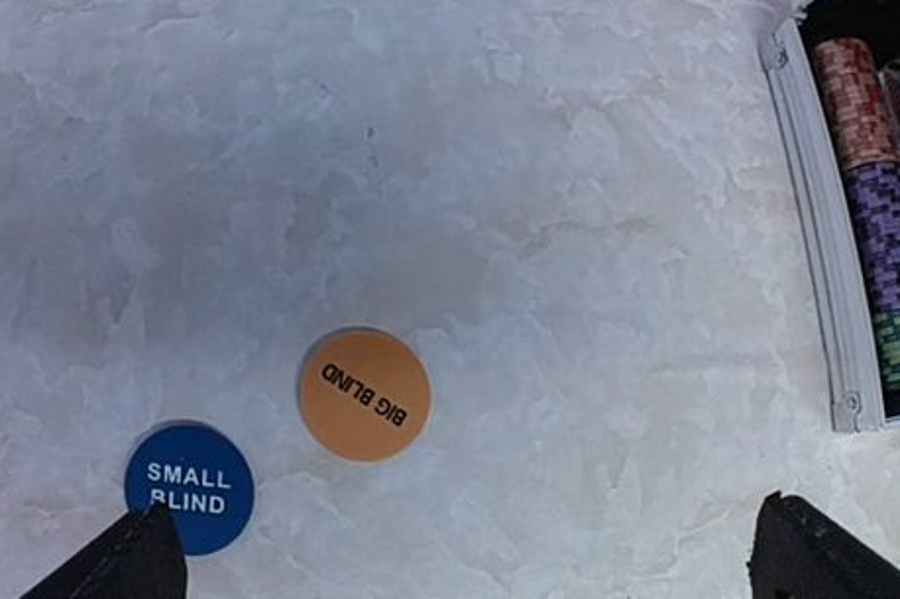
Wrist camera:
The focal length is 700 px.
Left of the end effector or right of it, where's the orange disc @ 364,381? Hmm, left.
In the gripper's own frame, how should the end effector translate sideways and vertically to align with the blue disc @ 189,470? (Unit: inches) Shift 3.8 in to the left and 3.8 in down.
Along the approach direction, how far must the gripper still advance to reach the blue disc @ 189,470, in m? 0.100 m.
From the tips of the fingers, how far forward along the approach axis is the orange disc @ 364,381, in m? I'd say 0.134 m.
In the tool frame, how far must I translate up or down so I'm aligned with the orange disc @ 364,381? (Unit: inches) Move the gripper 3.2 in down.
